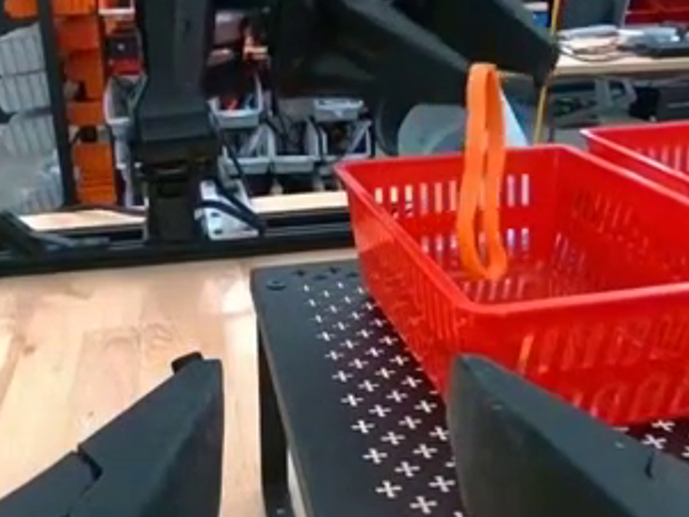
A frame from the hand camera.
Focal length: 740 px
Question: How far into the scene is the spot at (353, 390), counting from the camera? (in cm) Digits only.
Answer: 26.8

Question: At what distance from the camera does the spot at (674, 232) appear? (in cm) Digits only.
Answer: 28.4

Question: Depth reading at the spot at (188, 351)? (in cm) Digits only.
Answer: 56.0

Question: If you measured from the camera, would the spot at (511, 419) or the spot at (218, 49) be closer?
Answer: spot at (511, 419)

Question: Checking: how far is the spot at (401, 424) from the spot at (511, 419)? (in cm) Digits only.
Answer: 16.7

Question: Give me the range from the camera to the spot at (401, 424). (in cm) Digits only.
Answer: 24.9

Question: how far is it the spot at (188, 351) to the spot at (353, 390)
(in cm) Digits only.
Answer: 31.8

